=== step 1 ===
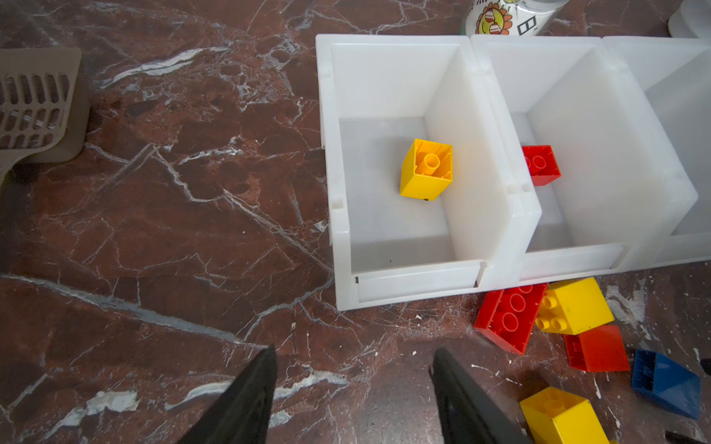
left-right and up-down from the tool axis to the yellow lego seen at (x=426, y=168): 2 inches to the right, 1 inch up
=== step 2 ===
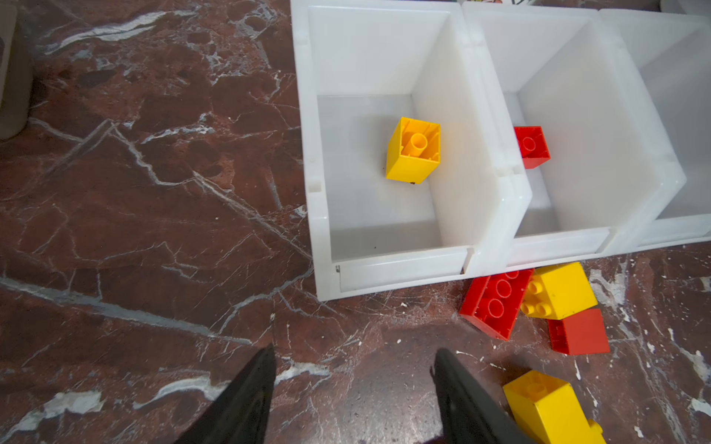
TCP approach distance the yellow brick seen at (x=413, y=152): 5 inches
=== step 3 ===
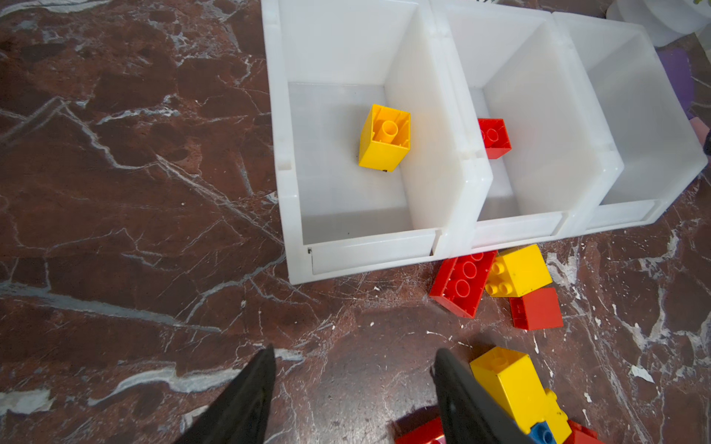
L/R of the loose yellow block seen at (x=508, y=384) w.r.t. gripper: right
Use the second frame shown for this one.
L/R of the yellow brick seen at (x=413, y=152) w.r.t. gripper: right
